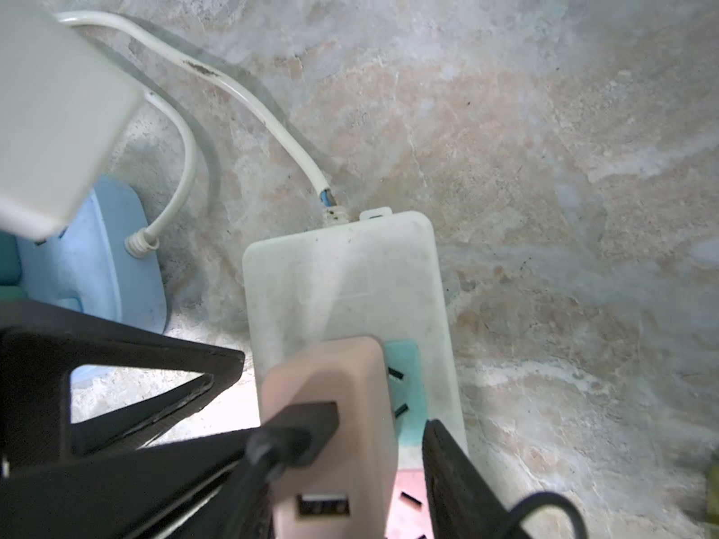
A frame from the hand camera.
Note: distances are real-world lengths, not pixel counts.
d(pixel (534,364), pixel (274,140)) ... 15 centimeters
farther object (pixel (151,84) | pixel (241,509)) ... pixel (151,84)
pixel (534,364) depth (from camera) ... 13 centimeters
